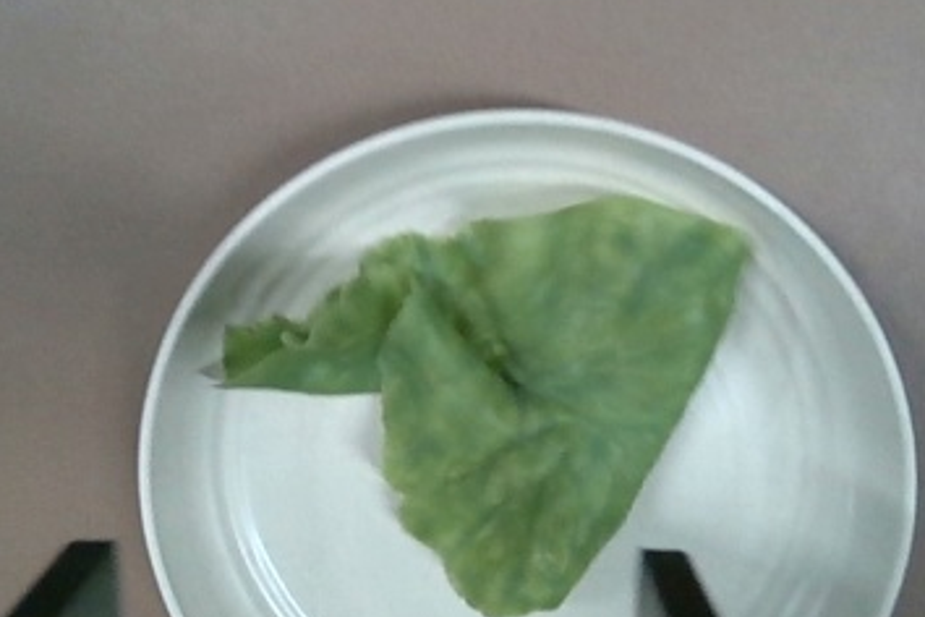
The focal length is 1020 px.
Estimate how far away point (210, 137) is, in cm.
27.7
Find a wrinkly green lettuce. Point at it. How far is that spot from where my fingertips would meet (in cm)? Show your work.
Where the fingertips would meet: at (378, 608), depth ≈ 16.4 cm
Wrinkly green lettuce: at (534, 351), depth ≈ 25.6 cm
Ahead = object depth − fingertip depth = 25.6 − 16.4 = 9.2 cm
Right of the fingertips ≈ 3.4 cm
Down from the fingertips ≈ -3.0 cm
Total distance = √(ahead² + right² + down²) = √(9.2² + 3.4² + (-3.0)²) = 10.3 cm
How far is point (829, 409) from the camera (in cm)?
25.7
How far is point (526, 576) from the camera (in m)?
0.259
